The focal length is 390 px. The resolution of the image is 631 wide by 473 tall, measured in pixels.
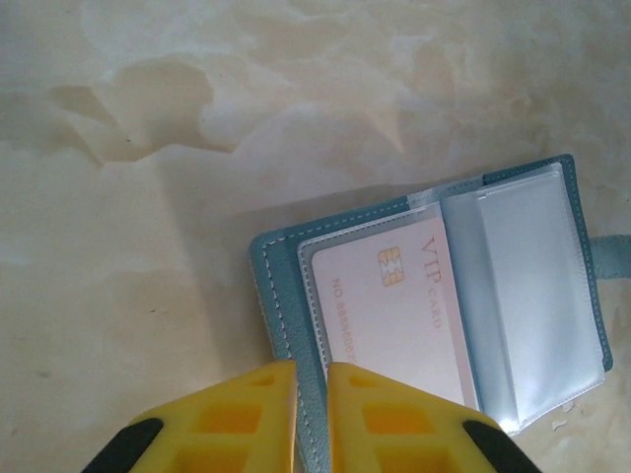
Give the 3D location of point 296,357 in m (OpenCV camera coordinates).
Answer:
(-0.004, 0.034, 0.111)

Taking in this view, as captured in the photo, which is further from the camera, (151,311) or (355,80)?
(355,80)

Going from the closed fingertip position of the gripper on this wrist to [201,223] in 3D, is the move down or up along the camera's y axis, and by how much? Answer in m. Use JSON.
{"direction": "up", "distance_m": 0.039}

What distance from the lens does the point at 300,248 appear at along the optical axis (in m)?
0.111

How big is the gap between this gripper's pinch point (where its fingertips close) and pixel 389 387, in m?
0.024

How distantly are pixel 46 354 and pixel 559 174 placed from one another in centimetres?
19.4

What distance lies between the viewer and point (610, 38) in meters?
0.205

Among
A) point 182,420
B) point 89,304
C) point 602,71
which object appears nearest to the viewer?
point 182,420

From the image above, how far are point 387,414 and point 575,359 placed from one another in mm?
139

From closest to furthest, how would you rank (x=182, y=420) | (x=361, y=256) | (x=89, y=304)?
(x=182, y=420), (x=89, y=304), (x=361, y=256)

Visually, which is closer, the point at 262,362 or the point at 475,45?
the point at 262,362

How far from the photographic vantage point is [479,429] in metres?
0.061

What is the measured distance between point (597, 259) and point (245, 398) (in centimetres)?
19.3

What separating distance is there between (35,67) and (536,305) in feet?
0.605

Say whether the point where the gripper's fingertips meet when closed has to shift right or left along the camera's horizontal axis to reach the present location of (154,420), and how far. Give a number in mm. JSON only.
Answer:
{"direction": "left", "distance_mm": 26}

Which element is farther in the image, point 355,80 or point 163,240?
point 355,80

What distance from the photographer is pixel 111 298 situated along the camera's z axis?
0.099 metres

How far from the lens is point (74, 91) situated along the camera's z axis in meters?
0.097

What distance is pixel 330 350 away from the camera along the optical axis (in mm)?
115

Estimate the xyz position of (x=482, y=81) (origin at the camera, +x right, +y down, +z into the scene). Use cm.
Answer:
(7.3, -6.6, 16.1)

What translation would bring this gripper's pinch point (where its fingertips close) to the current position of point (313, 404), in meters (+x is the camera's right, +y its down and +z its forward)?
(0.000, 0.014, 0.020)

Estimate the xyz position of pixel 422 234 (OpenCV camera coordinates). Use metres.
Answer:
(0.038, -0.002, 0.131)

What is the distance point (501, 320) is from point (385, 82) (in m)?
0.099

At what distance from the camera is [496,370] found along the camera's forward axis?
0.476ft

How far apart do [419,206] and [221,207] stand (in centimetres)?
6.6

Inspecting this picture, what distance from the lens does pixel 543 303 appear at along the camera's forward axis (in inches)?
6.23

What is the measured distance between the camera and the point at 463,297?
13.9 centimetres
